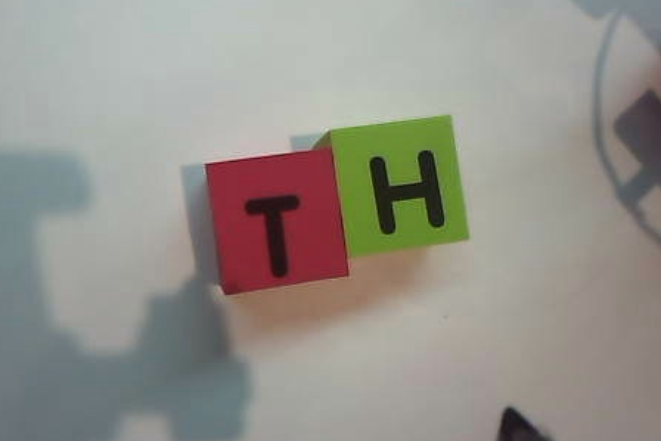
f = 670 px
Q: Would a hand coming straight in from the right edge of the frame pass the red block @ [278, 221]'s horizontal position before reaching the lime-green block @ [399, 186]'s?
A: no
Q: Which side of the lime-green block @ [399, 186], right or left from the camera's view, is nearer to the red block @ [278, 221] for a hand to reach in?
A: left
